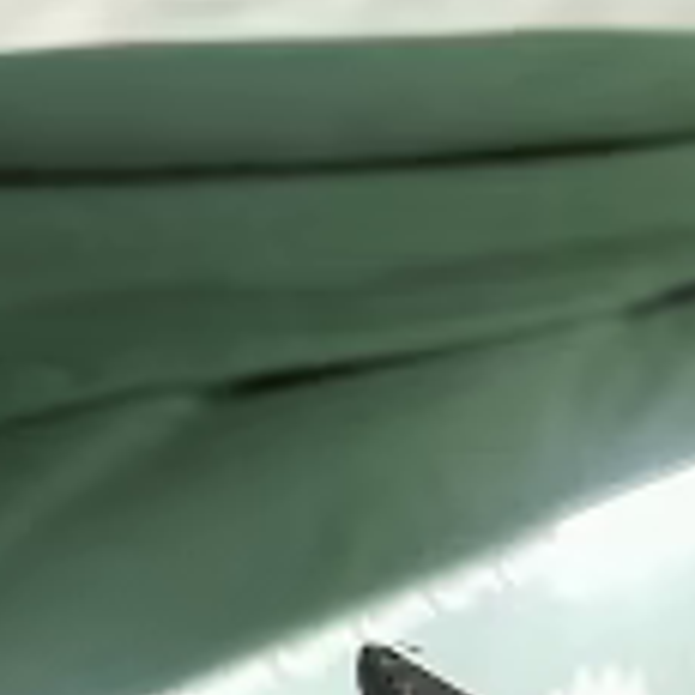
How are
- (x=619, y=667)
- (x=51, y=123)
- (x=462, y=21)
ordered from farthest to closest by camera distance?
(x=619, y=667) → (x=462, y=21) → (x=51, y=123)

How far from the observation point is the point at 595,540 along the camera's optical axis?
0.497 meters

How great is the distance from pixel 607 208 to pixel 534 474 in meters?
0.079

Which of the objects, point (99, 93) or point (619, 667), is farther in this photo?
point (619, 667)

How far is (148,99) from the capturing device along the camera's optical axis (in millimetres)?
296

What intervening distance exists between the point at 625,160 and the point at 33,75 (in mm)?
216

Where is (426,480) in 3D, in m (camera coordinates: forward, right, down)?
(0.389, 0.021, 0.035)

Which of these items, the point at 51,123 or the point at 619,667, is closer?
the point at 51,123

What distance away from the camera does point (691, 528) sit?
55.7 cm

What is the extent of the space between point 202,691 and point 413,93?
0.154 meters

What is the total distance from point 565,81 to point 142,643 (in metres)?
0.198

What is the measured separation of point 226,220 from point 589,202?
144mm

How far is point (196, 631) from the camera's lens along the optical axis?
328mm

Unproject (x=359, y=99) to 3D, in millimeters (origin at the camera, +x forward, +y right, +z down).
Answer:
(347, 2, -57)

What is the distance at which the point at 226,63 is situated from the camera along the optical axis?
1.028 ft

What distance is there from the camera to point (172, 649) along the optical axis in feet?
1.063

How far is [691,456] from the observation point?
53.3 centimetres

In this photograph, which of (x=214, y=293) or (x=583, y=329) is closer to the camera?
(x=214, y=293)

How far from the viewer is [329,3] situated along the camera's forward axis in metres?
0.343

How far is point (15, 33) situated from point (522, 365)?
0.638ft

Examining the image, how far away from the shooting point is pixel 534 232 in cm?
40.3

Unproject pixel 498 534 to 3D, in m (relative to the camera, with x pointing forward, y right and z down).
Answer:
(0.434, 0.045, 0.056)

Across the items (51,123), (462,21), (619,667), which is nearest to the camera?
(51,123)
